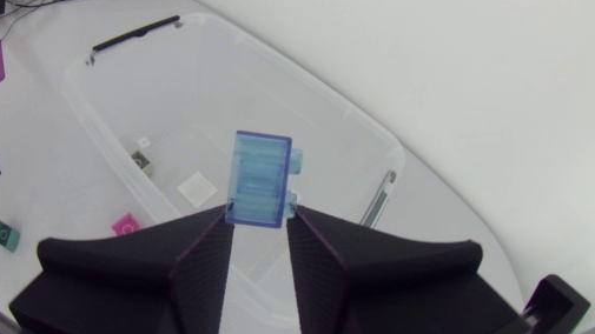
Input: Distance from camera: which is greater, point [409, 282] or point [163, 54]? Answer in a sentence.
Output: Point [163, 54], it's more distant.
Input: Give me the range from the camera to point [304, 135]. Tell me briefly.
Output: Looks like 285 millimetres.
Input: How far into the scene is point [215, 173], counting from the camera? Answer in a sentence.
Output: Its depth is about 356 millimetres.
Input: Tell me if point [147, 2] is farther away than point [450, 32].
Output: Yes.
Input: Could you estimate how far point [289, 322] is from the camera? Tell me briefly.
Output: Approximately 132 millimetres.
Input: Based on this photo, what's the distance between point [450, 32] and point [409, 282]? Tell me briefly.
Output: About 458 millimetres apart.
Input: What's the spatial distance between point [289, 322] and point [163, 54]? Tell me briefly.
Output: Around 285 millimetres.
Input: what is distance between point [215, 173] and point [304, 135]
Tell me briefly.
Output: Just about 146 millimetres.
